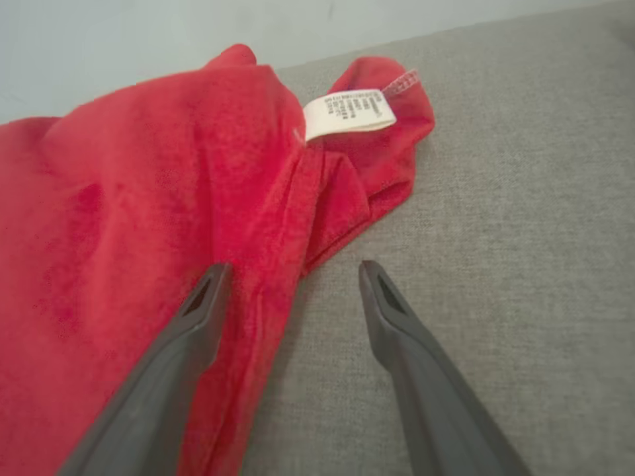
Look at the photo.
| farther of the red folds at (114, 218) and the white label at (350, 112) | The white label |
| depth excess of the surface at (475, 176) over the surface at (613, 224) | 1 inch |
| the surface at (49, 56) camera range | 19 inches |
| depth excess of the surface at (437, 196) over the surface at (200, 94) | 1 inch |
